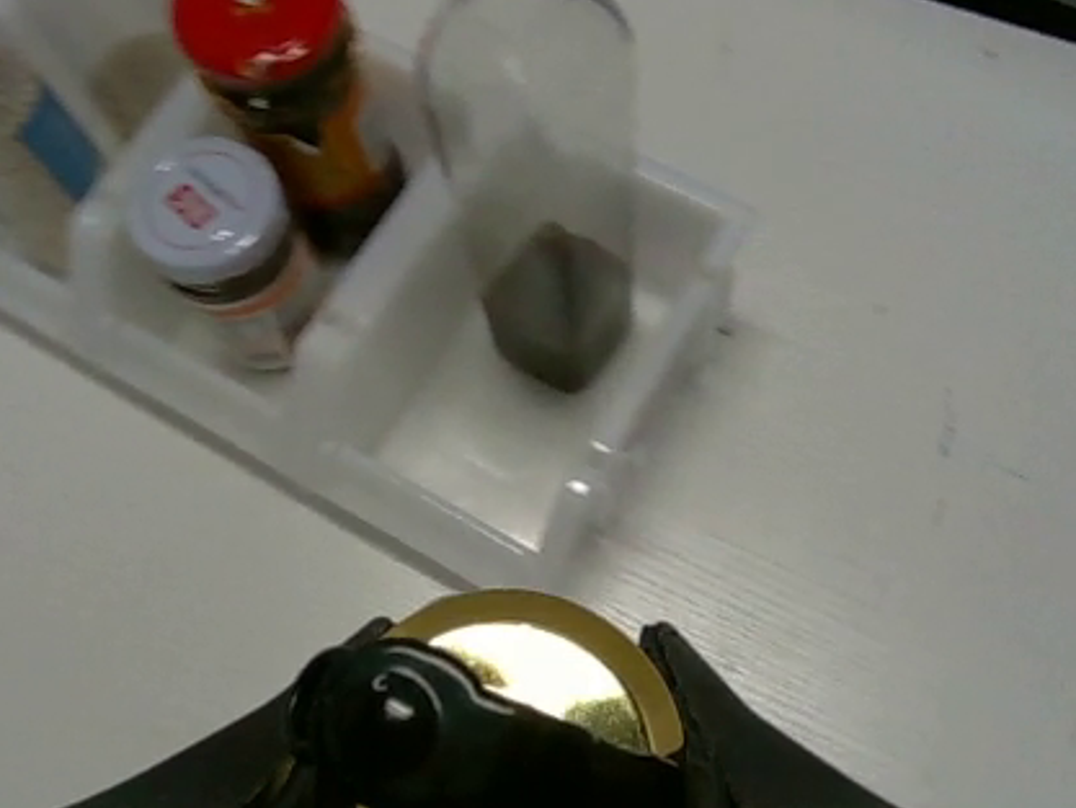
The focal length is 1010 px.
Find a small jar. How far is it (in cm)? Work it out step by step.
Position in the image: (212, 218)
Edges: (186, 298), (287, 206)
Size in pixels = sqrt((287 - 186)^2 + (298 - 206)^2) = 137 px
Real size ≈ 5.6 cm
Distance = focal length * real size / size in pixels = 1010 * 5.6 / 137 = 41.3 cm
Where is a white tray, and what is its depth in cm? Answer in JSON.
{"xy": [481, 473], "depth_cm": 45.7}
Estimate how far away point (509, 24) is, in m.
0.273
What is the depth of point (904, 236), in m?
0.479
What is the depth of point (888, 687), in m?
0.421
